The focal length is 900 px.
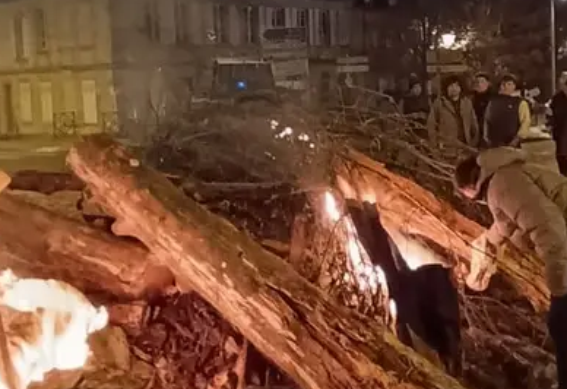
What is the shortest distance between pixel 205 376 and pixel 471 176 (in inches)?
75.3

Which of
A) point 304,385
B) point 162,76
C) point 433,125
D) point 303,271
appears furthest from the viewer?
point 162,76

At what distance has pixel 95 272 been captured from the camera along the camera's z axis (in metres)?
5.55

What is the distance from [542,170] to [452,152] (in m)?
3.35

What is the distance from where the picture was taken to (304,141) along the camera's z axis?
629cm

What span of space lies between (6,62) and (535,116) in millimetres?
20725

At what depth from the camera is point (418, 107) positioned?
1928 cm

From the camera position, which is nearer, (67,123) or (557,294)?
(557,294)

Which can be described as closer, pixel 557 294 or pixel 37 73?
pixel 557 294

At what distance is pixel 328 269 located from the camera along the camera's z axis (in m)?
5.49

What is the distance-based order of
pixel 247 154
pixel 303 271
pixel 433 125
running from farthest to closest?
pixel 433 125
pixel 247 154
pixel 303 271

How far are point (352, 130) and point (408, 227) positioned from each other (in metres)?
1.27

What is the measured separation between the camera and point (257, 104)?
22.9ft

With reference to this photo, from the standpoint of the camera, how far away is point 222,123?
6995 millimetres

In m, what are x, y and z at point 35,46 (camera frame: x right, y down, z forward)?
(-9.13, -5.47, 33.28)

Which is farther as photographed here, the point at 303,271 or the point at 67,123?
the point at 67,123

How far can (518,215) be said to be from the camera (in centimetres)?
443

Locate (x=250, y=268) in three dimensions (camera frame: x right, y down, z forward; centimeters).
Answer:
(-17, 39, 475)

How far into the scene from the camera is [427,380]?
4157 millimetres

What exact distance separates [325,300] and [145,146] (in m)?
3.49

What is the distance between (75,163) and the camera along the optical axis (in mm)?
5683

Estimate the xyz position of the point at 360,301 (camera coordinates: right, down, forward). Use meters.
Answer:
(0.46, 0.64, 5.43)

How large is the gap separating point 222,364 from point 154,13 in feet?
88.9
